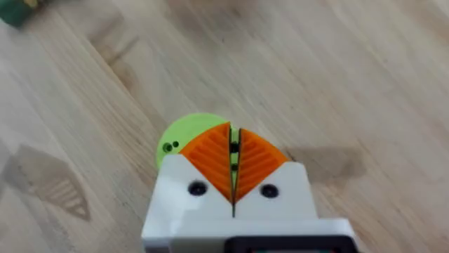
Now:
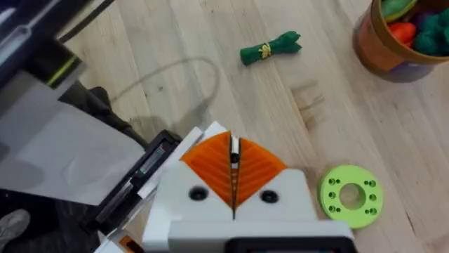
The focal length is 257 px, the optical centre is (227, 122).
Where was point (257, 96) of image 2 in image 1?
[43, 64]
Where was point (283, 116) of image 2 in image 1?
[87, 79]
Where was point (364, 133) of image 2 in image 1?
[204, 65]
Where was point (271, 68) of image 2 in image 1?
[53, 19]
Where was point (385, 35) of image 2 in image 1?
out of view
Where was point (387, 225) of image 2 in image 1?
hidden
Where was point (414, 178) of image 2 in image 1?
[287, 102]
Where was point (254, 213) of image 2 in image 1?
on the gripper
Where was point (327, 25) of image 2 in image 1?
out of view
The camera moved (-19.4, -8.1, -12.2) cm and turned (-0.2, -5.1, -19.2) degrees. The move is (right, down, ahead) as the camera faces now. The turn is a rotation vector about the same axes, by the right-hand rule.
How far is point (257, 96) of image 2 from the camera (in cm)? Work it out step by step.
Same point in image 1: (43, 64)
Lens distortion: small
Corrected for the turn = (43, 64) rotated by (0.2, 5.1, 19.2) degrees = (102, 15)
Disparity in x = 102 − 257 = -155 px
Pixels from centre = 102 − 227 = -125 px
Depth = (focal length × move right − pixels from centre × move ahead) ÷ disparity = (257 × (-19.4) − (-125) × (-12.2)) ÷ (-155) = (-4985.8 − 1525) ÷ (-155) = -6510.8 ÷ (-155) = 42.0 cm
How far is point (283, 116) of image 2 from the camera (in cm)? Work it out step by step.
Same point in image 1: (87, 79)
Lens distortion: small
Corrected for the turn = (87, 79) rotated by (0.2, 5.1, 19.2) degrees = (136, 42)
Disparity in x = 136 − 283 = -147 px
Pixels from centre = 136 − 227 = -91 px
Depth = (focal length × move right − pixels from centre × move ahead) ÷ disparity = (257 × (-19.4) − (-91) × (-12.2)) ÷ (-147) = (-4985.8 − 1110.2) ÷ (-147) = -6096 ÷ (-147) = 41.5 cm
